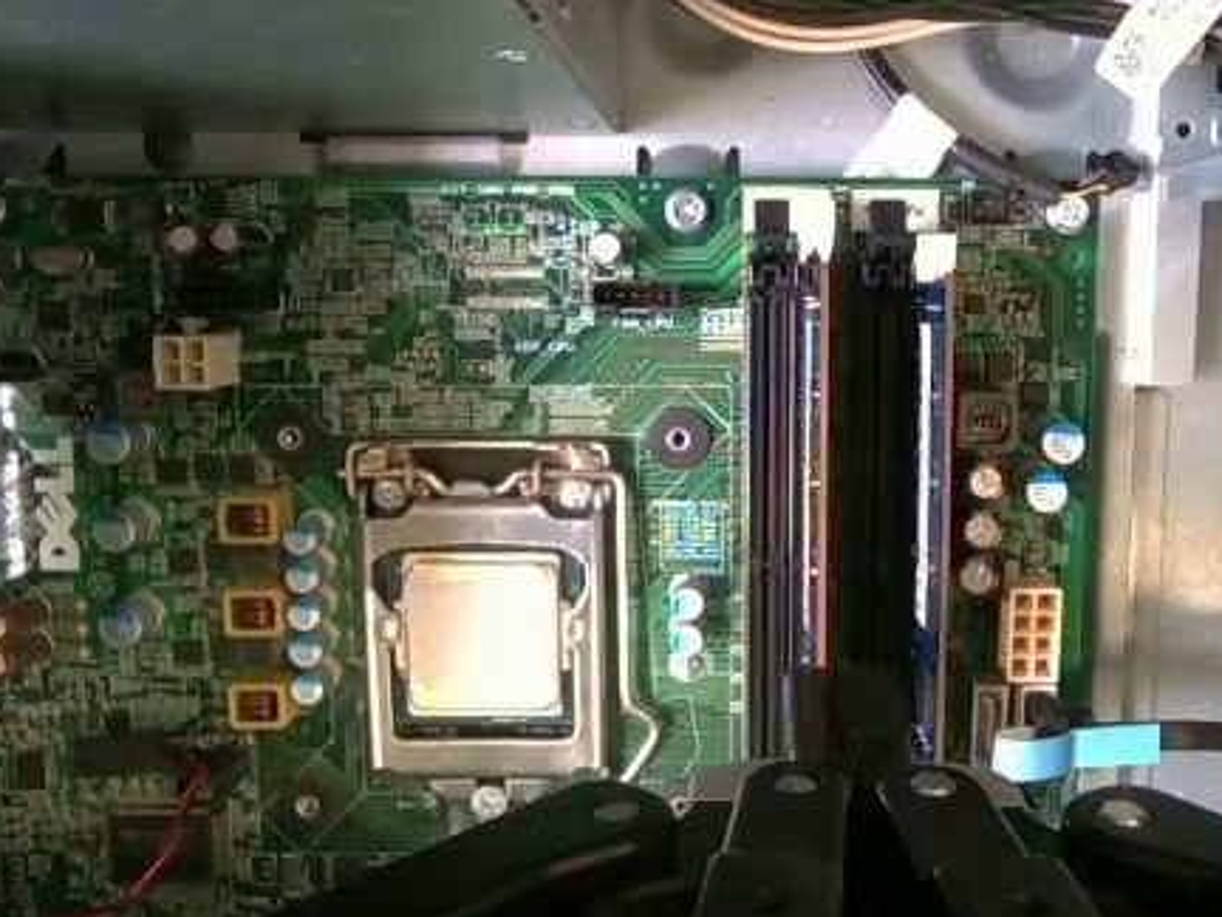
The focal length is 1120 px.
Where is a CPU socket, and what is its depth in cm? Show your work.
Pixel: (490, 539)
Edge pixels: (486, 442), (486, 779)
Span in the image = 779 - 442 = 337 px
True span ~ 6.7 cm
Distance from the camera = focal length * true span / span in the image = 1120 * 6.7 / 337 = 22.3 cm
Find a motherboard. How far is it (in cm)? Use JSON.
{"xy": [386, 502], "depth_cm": 21.5}
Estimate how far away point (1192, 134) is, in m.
0.217
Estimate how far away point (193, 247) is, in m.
0.199
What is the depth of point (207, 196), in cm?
20.9
